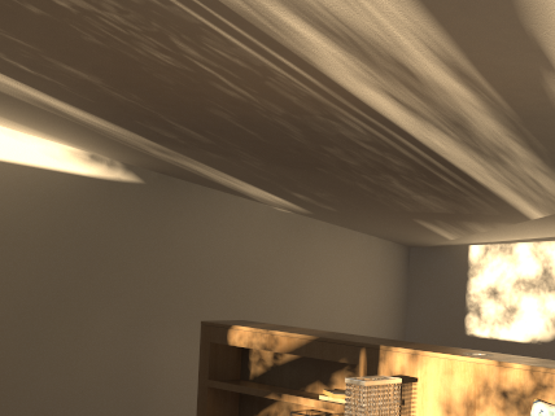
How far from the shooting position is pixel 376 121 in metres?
5.47

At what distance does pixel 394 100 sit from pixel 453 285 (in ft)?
16.7

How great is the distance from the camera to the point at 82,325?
797 cm

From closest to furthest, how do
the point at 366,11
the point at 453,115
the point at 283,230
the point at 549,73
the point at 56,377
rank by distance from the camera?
the point at 366,11 < the point at 549,73 < the point at 453,115 < the point at 56,377 < the point at 283,230

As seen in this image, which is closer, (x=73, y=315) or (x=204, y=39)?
(x=204, y=39)

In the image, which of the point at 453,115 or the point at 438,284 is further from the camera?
the point at 438,284

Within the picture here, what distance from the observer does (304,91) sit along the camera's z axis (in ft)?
16.9

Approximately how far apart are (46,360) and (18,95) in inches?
83.8

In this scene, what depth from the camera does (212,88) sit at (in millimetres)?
5425

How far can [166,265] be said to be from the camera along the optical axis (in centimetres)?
844

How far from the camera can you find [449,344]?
9.86 m

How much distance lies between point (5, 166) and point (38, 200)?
31 cm

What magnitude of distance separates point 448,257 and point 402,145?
415 cm

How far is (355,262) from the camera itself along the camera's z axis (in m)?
9.77

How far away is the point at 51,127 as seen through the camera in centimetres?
727

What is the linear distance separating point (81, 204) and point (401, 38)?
14.0 feet

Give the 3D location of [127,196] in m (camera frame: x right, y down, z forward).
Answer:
(-1.04, -0.08, 8.20)

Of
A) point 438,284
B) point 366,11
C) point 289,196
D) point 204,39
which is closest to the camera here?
point 366,11

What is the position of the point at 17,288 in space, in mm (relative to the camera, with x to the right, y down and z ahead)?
(-1673, 528, 7637)

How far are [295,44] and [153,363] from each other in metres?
4.41

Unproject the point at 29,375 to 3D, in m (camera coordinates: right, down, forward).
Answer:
(-1.62, 1.10, 7.70)

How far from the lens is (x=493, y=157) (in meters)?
5.81

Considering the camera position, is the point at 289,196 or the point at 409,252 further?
the point at 409,252
